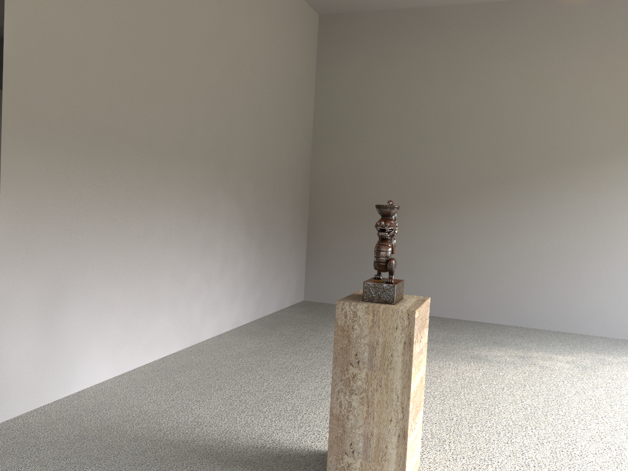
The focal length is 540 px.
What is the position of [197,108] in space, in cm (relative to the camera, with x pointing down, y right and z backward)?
(-82, -79, -369)

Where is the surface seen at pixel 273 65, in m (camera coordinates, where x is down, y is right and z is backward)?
(-1.43, -0.36, -4.74)

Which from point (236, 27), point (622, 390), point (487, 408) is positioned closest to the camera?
point (487, 408)

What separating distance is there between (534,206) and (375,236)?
1.52 meters

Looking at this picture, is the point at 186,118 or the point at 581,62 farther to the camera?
the point at 581,62

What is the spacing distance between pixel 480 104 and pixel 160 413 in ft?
13.1

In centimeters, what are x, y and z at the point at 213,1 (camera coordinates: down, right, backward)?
(-159, -70, -378)

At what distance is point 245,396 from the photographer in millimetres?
2895

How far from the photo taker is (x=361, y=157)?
5.54m

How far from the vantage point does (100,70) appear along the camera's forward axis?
2.83m

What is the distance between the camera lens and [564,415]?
2866mm

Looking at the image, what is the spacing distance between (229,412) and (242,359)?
90cm

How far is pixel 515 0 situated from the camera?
16.4 ft

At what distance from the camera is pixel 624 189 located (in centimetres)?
472

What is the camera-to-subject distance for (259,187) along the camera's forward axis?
15.3ft

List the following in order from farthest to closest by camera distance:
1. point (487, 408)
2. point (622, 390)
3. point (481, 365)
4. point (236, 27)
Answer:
1. point (236, 27)
2. point (481, 365)
3. point (622, 390)
4. point (487, 408)

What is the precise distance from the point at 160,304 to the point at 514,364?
7.98 ft

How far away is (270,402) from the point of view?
9.28 ft

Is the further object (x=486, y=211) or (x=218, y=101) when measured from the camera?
(x=486, y=211)

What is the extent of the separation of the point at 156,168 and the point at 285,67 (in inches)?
83.4

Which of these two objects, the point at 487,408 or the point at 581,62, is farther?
the point at 581,62

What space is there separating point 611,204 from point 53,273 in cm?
444

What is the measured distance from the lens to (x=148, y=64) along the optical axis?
3.18 m
